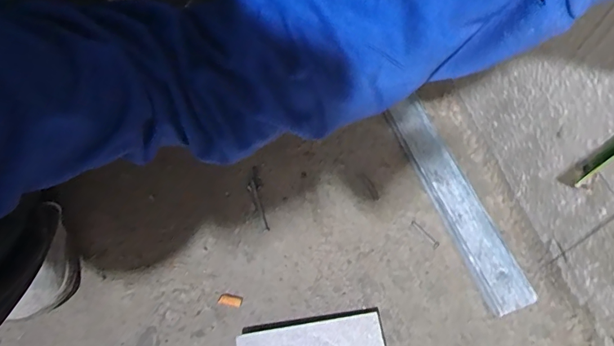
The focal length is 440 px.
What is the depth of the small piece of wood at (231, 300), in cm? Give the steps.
Edges: (219, 297), (242, 302)
Physical size ≈ 2.7 cm
Apparent size = √((242 − 219)² + (302 − 297)²) = 24 px
Depth = focal length × physical size ÷ apparent size = 440 × 2.7 ÷ 24 = 49.5 cm
